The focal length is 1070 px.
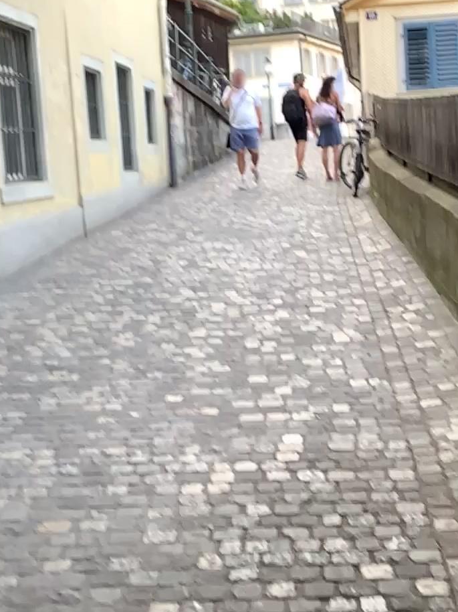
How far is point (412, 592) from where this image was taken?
3.15 m

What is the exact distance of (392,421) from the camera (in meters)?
4.64

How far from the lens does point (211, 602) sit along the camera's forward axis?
10.4 feet

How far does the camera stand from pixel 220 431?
4.67 metres

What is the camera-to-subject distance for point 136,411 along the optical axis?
5.02 m

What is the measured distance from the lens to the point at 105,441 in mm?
4625

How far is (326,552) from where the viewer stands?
3457 millimetres
